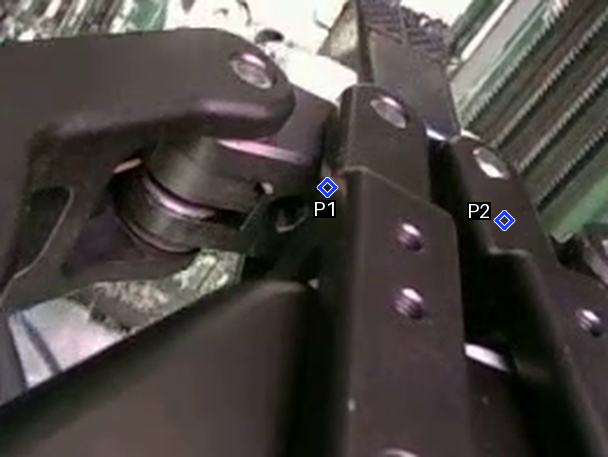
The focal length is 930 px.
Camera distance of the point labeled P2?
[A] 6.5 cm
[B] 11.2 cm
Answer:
[B] 11.2 cm
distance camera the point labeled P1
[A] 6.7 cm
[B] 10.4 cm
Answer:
[B] 10.4 cm
